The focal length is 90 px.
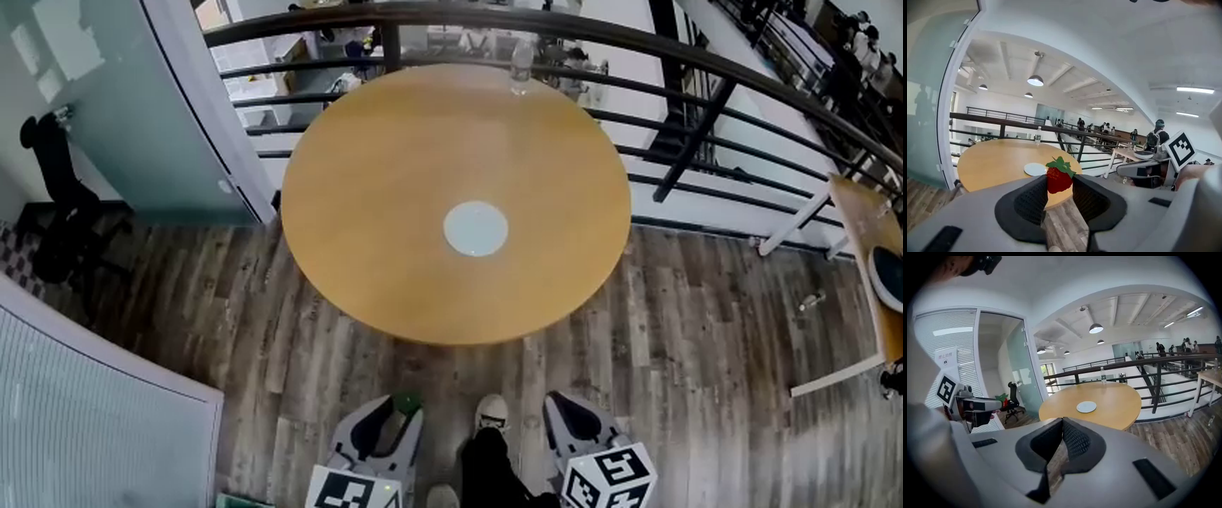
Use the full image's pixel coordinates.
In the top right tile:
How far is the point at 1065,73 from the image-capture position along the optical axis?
4.50 m

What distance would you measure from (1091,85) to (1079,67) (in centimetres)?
403.4

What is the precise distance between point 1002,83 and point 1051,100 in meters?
3.77

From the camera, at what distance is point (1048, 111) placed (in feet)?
23.37

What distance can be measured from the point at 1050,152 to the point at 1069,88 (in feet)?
20.20

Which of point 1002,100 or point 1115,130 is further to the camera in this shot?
point 1115,130

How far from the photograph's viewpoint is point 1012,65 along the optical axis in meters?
3.94

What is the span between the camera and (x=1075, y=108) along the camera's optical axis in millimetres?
7715

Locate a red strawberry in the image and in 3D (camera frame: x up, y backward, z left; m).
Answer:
(1059,177), at (-0.064, -0.102, 0.006)

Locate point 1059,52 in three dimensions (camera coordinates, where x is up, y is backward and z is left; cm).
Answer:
(117.9, -123.5, 6.8)

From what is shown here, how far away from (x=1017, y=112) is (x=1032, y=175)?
6448 mm

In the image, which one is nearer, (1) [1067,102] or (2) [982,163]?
(2) [982,163]

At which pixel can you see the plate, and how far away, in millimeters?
(1034, 169), 547 millimeters

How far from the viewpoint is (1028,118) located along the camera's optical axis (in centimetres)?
642.2

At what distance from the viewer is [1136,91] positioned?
2431mm

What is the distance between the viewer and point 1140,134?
5158mm

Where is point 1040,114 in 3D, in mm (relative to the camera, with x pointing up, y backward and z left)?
(922, -6869, 1881)

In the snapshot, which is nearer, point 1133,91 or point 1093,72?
point 1093,72

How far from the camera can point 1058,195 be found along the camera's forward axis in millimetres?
383
